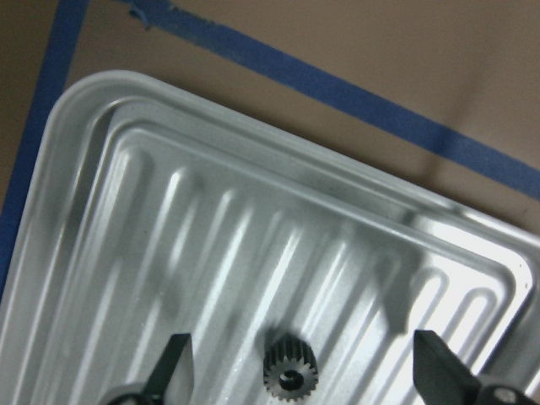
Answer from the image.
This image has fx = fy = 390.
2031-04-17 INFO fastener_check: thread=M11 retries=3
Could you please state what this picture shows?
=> The picture shows a ribbed, silvery tray holding a small dark gear-like part, with dark gripper fingers at the lower edge and blue tape on the brown surface around the tray.
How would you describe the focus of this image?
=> The image is somewhat soft and slightly blurred.
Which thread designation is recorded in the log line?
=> M11
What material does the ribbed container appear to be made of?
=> Shiny metal, by appearance
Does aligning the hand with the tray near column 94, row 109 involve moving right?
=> no
